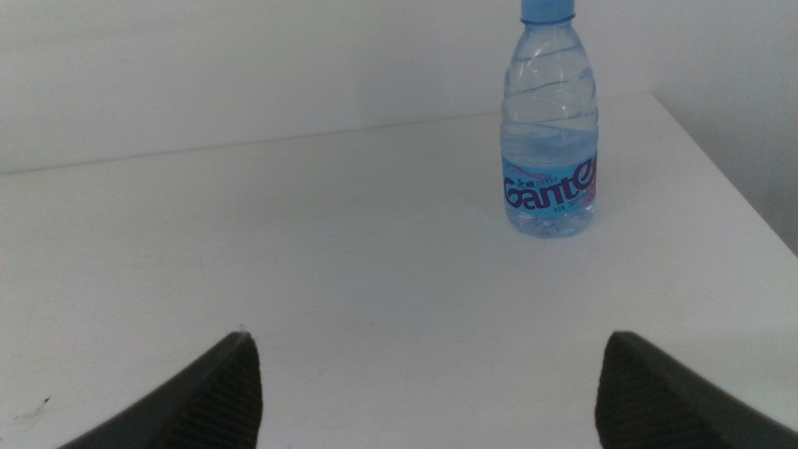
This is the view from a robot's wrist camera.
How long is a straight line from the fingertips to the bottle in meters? 0.282 m.
